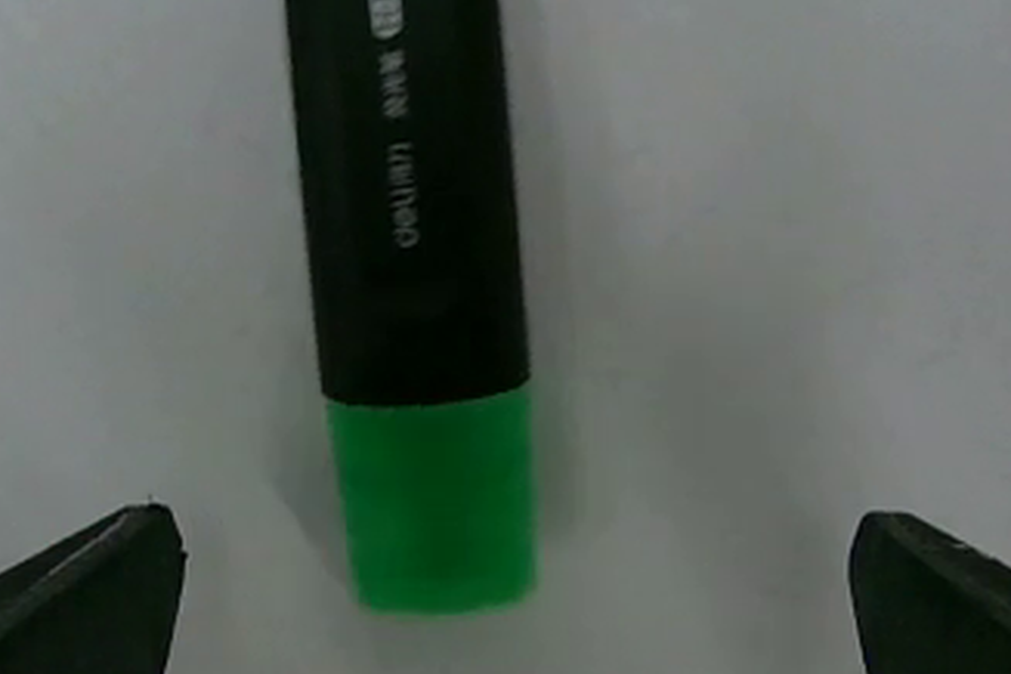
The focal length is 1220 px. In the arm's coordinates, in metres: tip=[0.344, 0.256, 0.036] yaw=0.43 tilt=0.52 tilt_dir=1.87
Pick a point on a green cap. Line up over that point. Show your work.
Green cap: at (434, 474)
Where the gripper would land: (504, 500)
Error right in the image ≈ -0.008 m
Error up in the image ≈ 0.004 m
Image right, in the arm's axes = (cos(yaw), sin(yaw)) = (cos(0.43), sin(0.43)) = (0.909, 0.417)
Image up, in the arm's axes = (-sin(yaw), cos(yaw)) = (-0.417, 0.909)
Move = error right · image right + error up · image up = -0.008 · (0.909, 0.417) + 0.004 · (-0.417, 0.909) = (-0.009, 0.000) m
Goal = tip + move = (0.344, 0.256) + (-0.009, 0.000) = (0.335, 0.256) m
Length of the move = √((-0.009)² + 0.000²) = 0.009 m
Lined up to begin with (within 0.02 m)? 0.009 < 0.02, so yes
